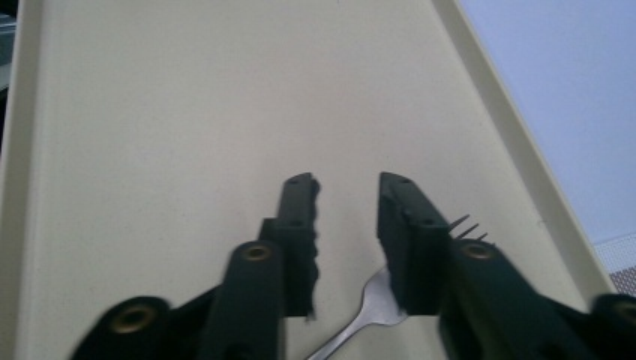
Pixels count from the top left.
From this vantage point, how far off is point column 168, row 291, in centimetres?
Roughly 15.1 cm.
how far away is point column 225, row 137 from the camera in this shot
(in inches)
Depth: 7.2 in.
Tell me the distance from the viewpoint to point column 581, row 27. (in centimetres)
Depth: 22.6 cm.
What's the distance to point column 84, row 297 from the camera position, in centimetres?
Close to 14.8 cm.
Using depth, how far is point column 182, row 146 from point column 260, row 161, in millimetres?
About 44 mm.
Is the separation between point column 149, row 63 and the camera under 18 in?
Yes.
